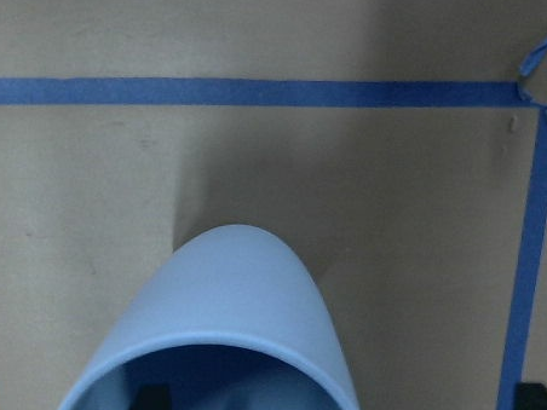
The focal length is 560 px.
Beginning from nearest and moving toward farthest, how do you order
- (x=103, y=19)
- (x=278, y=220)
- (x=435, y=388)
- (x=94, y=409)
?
(x=94, y=409) → (x=103, y=19) → (x=278, y=220) → (x=435, y=388)

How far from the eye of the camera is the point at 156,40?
0.205 meters

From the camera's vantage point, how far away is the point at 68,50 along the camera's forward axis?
0.207 meters

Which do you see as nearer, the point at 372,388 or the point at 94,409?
the point at 94,409

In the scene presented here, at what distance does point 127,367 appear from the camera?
0.183m

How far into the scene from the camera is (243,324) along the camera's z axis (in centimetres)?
13.5

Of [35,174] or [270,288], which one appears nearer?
[270,288]

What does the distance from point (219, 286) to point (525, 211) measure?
5.41 inches

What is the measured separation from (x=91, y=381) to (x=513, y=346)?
0.614 ft

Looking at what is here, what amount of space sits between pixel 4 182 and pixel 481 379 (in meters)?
0.220

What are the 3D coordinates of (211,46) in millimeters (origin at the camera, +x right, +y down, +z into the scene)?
(-23, -58, 206)

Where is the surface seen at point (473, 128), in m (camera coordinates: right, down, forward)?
(0.078, -0.030, 0.214)

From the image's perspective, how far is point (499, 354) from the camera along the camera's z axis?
0.248 meters

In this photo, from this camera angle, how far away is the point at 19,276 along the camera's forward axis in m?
0.238

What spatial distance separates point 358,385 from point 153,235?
114 mm

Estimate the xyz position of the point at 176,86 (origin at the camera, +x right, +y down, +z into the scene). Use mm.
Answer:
(-36, -45, 211)

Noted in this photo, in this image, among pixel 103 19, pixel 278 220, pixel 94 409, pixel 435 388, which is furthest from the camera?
pixel 435 388

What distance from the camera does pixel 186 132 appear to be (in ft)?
0.711

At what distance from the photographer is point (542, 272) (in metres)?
0.234

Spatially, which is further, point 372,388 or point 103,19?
point 372,388

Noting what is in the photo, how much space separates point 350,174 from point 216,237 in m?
0.058

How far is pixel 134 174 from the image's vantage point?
0.223 m
